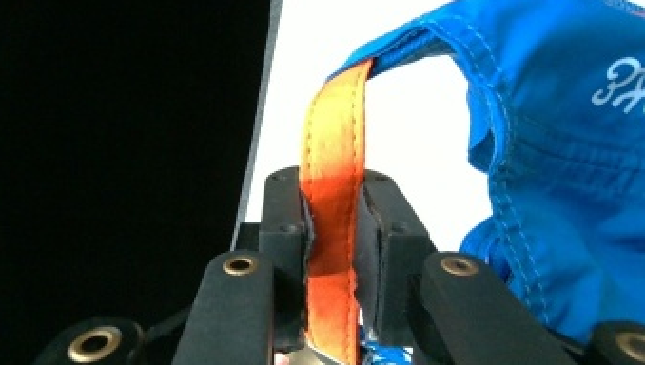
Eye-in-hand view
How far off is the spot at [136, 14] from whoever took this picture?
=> 1122mm.
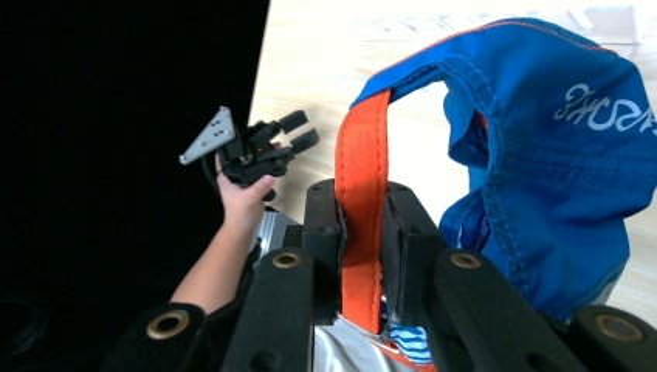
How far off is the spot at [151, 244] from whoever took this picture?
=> 1157mm.
